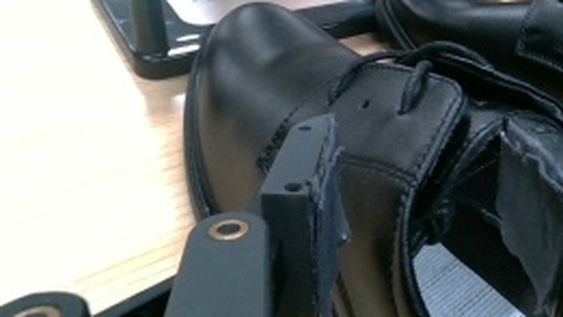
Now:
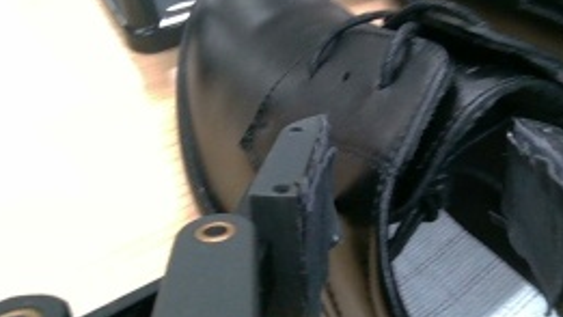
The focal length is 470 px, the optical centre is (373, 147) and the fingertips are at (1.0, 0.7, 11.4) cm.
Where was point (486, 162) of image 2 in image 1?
[482, 193]
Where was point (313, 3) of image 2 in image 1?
[323, 42]
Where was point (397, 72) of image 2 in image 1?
[416, 100]
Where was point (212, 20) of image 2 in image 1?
[224, 51]
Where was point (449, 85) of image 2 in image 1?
[464, 113]
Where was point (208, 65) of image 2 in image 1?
[220, 92]
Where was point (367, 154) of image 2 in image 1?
[391, 170]
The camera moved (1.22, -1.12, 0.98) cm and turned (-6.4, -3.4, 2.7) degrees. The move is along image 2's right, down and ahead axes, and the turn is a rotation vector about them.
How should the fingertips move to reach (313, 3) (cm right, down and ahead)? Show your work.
Match in image 1: (323, 42)
Lens distortion: small
Corrected for the turn = (323, 42) rotated by (6.4, 3.4, -2.7) degrees = (344, -12)
Parallax in x = 344 - 313 = 31 px
Pixels from centre = 344 - 373 = -29 px
Depth = (focal length * move right - pixels from centre * move ahead) / parallax = (470 * 1.22 - (-29) * 0.98) / 31 = (573.4 - (-28.42)) / 31 = 601.82 / 31 = 19.4 cm
Right of the camera = (x - centre x) * depth / focal length = (313 - 373) * 19.4 / 470 = -2.5 cm
Down from the camera = (y - centre y) * depth / focal length = (3 - 147) * 19.4 / 470 = -5.9 cm
From the fingertips = (right, down, depth) - fingertips = (-2.5, -5.9, 19.4) - (1.0, 0.7, 11.4) = (-3.5, -6.6, 8.0) cm
Between the fingers? no
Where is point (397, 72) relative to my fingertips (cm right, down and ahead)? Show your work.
Match in image 1: (416, 100)
Lens distortion: small
Corrected for the turn = (416, 100) rotated by (6.4, 3.4, -2.7) degrees = (442, 43)
Parallax in x = 442 - 397 = 45 px
Pixels from centre = 442 - 373 = 69 px
Depth = (focal length * move right - pixels from centre * move ahead) / parallax = (470 * 1.22 - 69 * 0.98) / 45 = (573.4 - 67.62) / 45 = 505.78 / 45 = 11.2 cm
Right of the camera = (x - centre x) * depth / focal length = (397 - 373) * 11.2 / 470 = 0.6 cm
Down from the camera = (y - centre y) * depth / focal length = (72 - 147) * 11.2 / 470 = -1.8 cm
From the fingertips = (right, down, depth) - fingertips = (0.6, -1.8, 11.2) - (1.0, 0.7, 11.4) = (-0.4, -2.5, -0.2) cm
Between the fingers? no
